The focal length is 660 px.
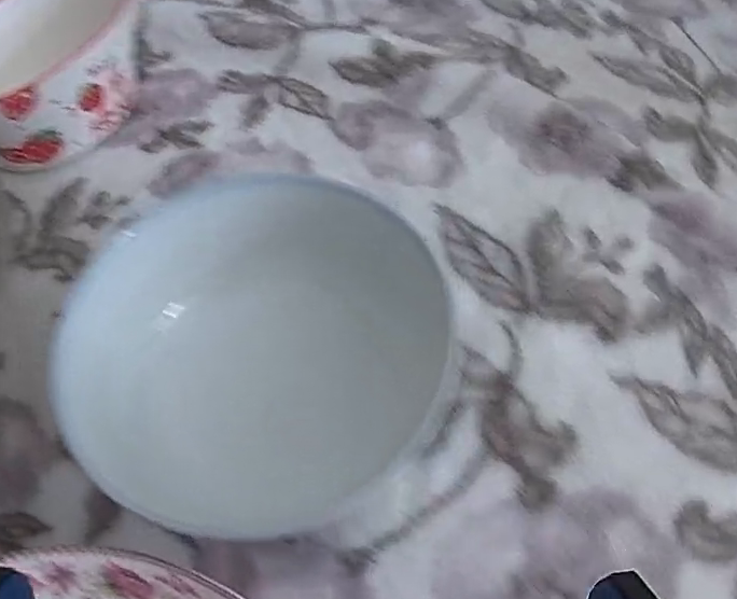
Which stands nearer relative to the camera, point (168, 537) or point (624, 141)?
point (168, 537)

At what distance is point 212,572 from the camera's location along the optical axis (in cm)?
18.9

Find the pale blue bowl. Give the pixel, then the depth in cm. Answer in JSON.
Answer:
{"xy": [255, 359], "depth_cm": 21.4}

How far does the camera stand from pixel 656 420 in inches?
8.19

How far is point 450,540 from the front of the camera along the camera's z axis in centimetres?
19.2

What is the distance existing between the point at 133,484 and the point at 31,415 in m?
0.09

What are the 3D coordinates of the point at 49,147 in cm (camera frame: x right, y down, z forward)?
(-14.9, -7.6, 28.2)

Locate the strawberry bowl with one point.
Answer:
(35,79)

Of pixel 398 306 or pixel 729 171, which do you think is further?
pixel 729 171

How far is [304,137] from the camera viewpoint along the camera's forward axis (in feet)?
0.96

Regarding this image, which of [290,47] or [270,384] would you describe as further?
[290,47]

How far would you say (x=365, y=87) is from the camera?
307 mm

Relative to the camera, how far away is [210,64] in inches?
13.14

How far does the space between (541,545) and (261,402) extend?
0.329 feet

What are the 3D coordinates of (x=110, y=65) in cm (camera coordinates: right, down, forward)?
(-11.5, -11.1, 27.4)

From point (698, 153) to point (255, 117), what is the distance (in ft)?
0.68

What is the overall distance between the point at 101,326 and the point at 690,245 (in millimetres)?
222

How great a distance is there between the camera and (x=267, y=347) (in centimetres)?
21.5

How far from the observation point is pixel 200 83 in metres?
0.33
